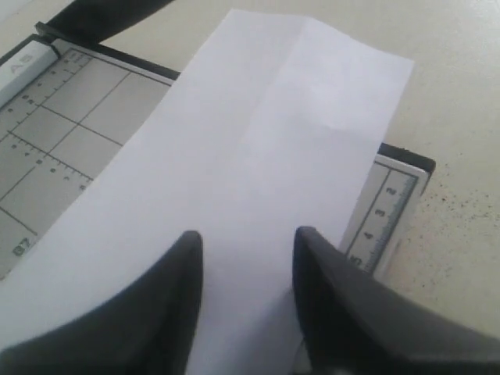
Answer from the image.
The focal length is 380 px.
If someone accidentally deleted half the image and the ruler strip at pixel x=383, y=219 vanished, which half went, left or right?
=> right
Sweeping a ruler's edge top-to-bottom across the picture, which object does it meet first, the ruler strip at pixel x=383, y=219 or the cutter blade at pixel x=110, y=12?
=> the cutter blade
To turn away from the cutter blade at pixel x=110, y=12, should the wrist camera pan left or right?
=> right
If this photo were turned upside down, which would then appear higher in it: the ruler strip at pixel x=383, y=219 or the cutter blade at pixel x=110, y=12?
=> the ruler strip
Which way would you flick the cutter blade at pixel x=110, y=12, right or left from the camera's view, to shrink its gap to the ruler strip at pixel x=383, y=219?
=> right
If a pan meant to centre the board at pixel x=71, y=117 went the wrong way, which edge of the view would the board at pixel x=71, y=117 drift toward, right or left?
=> left
